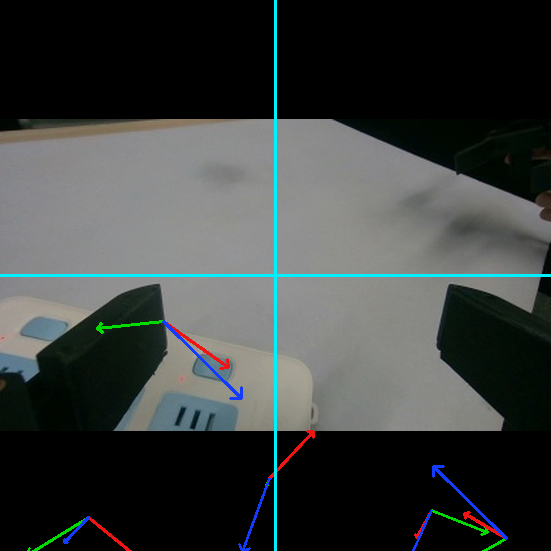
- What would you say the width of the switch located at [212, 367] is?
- 1.1 centimeters
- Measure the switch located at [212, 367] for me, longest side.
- 1.9 centimeters
